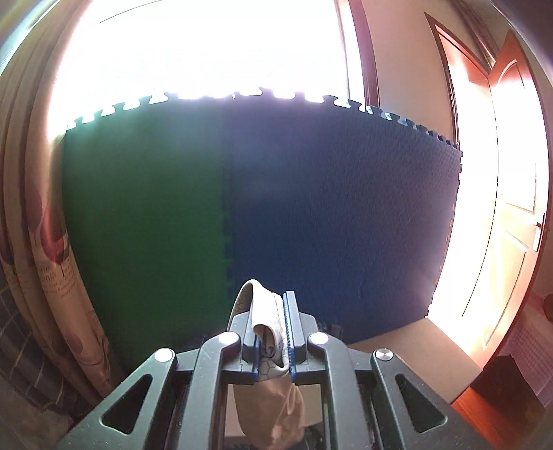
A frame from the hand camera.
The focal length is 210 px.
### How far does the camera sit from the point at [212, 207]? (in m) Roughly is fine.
0.45 m

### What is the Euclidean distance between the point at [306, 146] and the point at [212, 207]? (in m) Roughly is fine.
0.24 m

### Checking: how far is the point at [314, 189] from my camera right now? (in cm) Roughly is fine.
48 cm

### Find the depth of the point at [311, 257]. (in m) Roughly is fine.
0.56 m

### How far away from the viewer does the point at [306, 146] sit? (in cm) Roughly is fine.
43 cm

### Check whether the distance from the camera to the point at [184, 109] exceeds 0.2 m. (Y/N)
Y

